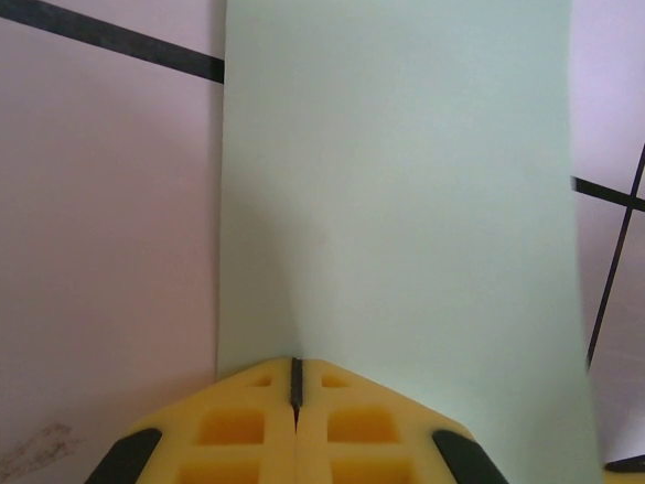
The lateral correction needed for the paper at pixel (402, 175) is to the right.
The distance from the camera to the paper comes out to 9.9cm.
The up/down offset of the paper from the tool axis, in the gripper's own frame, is 3.8cm up.
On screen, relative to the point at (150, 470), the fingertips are higher.
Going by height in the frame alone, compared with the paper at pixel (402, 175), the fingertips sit lower.
